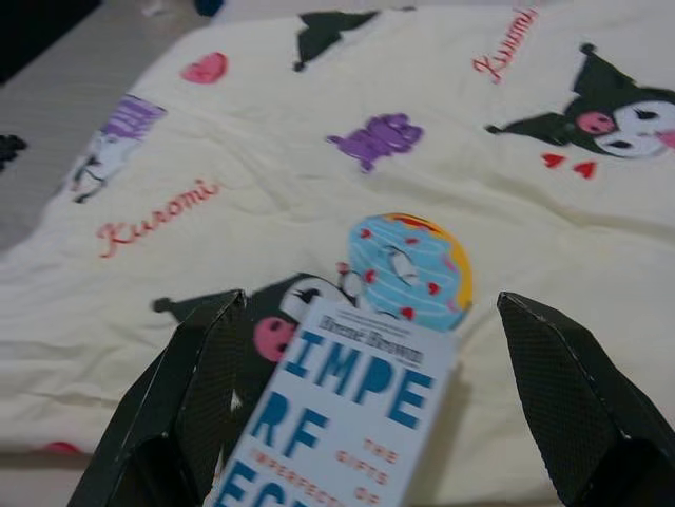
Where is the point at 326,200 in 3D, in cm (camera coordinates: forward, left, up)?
(47.8, 1.2, 5.7)

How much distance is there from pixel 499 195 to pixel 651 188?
0.470ft

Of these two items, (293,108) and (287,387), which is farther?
(293,108)

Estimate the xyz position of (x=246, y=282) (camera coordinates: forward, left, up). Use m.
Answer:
(0.419, 0.088, -0.029)

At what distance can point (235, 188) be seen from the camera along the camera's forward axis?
1.637 ft

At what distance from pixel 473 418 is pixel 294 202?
277 millimetres

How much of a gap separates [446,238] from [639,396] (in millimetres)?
370

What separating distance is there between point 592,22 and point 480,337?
0.503 metres

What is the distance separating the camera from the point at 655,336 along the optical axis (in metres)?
0.345

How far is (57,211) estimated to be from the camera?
20.25 inches

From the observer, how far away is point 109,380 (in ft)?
1.223

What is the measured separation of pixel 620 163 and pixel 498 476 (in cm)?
34.3

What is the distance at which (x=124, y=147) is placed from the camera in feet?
1.843

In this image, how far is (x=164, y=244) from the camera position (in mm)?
456

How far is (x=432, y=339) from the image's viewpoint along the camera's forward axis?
34.0 cm

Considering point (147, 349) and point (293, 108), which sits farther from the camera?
point (293, 108)

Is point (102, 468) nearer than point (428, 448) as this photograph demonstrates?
Yes

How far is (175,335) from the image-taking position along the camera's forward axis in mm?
85

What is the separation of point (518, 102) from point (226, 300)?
0.540 m

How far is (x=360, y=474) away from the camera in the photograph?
31.1 cm

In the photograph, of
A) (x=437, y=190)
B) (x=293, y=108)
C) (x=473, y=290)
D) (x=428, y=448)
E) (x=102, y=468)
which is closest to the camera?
(x=102, y=468)

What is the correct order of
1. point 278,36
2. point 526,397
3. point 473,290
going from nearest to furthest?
point 526,397 → point 473,290 → point 278,36

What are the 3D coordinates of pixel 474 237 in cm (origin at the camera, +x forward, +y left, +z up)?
(43.4, -13.6, 1.5)
